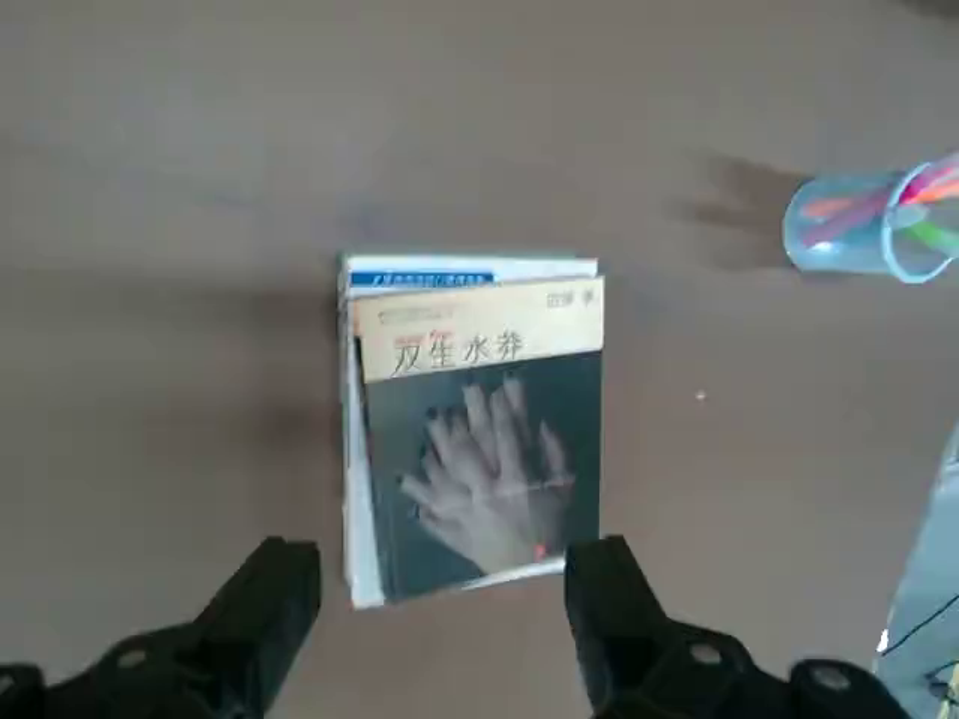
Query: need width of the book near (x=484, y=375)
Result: about 0.165 metres
